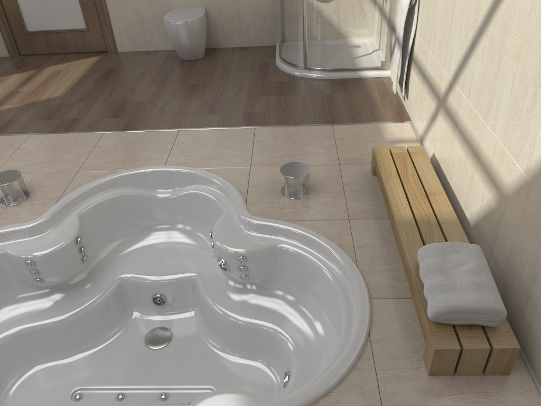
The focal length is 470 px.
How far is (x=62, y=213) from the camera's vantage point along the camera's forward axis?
7.89 ft

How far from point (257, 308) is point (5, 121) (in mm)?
2347

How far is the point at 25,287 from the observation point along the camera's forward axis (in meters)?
2.38

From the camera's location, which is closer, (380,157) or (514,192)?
(514,192)

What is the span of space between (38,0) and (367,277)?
4.08 metres

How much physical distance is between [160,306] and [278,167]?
1.01 m

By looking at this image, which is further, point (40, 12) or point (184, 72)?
point (40, 12)

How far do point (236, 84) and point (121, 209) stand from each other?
1.51 m

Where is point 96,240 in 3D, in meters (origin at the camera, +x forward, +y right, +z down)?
(2.60, -0.97, 0.21)

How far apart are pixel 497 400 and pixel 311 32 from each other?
112 inches

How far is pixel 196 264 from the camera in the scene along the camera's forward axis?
2591mm

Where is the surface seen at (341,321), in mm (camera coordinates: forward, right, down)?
(1868, 283, 473)

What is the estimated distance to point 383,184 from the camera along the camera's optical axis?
2.20 m

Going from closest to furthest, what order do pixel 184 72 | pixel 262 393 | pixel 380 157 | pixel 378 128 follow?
pixel 262 393, pixel 380 157, pixel 378 128, pixel 184 72

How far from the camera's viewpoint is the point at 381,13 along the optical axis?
134 inches

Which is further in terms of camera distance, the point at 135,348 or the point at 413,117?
the point at 413,117

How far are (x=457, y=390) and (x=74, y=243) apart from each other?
1.81m

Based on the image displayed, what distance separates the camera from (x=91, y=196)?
2.55 m

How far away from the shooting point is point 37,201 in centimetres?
247

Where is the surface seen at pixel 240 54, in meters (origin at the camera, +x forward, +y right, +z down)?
(4.27, -0.28, -1.36)

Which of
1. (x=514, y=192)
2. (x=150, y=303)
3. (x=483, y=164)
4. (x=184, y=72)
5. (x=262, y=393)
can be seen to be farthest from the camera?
(x=184, y=72)

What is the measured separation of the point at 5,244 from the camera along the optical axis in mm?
2265

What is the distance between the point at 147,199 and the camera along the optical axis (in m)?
2.68
